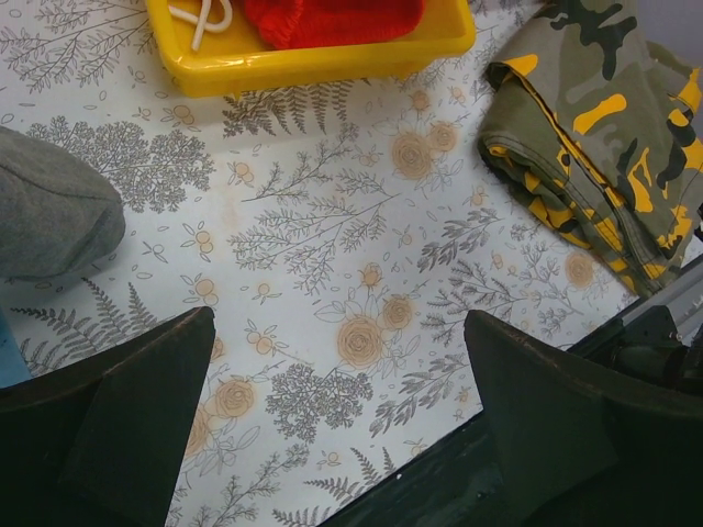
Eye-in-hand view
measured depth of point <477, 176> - 41.4 cm.
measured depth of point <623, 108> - 44.5 cm.
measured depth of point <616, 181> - 41.9 cm.
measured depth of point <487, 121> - 40.6 cm.
